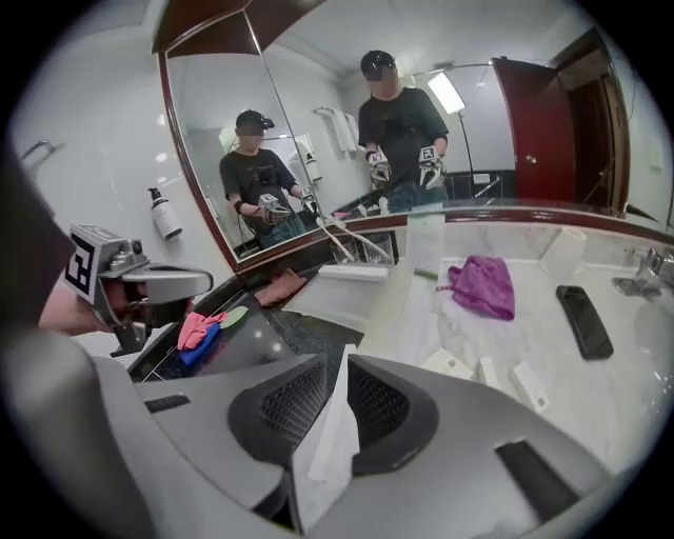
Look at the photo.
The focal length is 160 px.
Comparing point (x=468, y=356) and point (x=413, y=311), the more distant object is point (x=413, y=311).
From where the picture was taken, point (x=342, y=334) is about 303 millimeters away.
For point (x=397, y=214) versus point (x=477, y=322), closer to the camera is point (x=477, y=322).
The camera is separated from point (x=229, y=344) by 364 millimeters.
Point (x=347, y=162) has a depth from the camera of 1172 millimeters.
